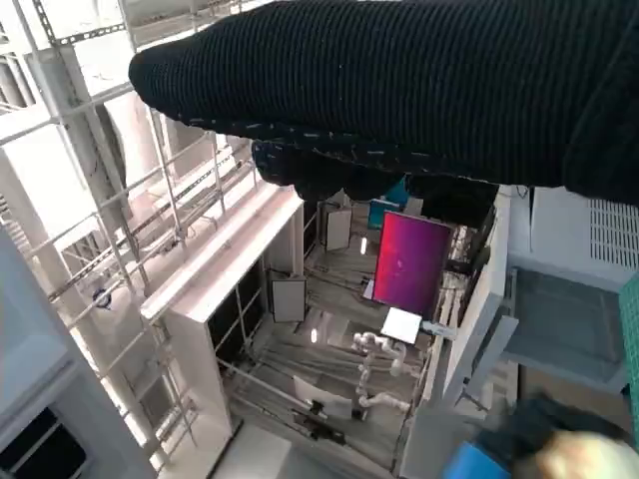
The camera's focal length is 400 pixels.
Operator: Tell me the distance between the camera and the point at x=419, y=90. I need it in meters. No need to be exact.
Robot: 0.06 meters
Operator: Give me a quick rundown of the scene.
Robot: It's a tilted view of an indoor lab or workshop area with white walls and metal framing. A dark ribbed finger-like shape crosses the top, and beyond it are a pink-purple panel, white jointed equipment and a streaky grey floor. Something blurry with blue, black and pale patches is in the lower right corner.
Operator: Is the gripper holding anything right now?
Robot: No, I don't see anything held by the dark ribbed finger at the top.
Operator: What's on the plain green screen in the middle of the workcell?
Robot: It isn't green, it's pink to purple.
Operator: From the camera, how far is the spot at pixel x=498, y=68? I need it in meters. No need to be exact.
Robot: 0.06 meters
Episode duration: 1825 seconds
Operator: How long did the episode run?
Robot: The episode ran for 1825 seconds.
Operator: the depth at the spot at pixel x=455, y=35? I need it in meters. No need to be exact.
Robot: 0.06 meters
